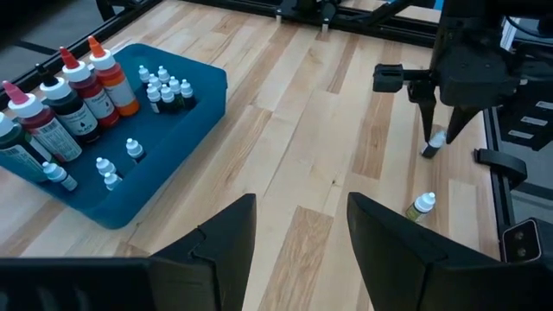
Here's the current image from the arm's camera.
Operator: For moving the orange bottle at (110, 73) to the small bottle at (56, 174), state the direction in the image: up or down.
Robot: Down
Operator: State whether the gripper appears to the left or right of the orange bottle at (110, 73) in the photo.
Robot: Right
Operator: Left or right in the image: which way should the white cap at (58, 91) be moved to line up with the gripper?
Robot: Right
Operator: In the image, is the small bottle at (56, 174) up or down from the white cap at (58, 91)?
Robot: Down
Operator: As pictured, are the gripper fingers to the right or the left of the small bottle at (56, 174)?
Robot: Right
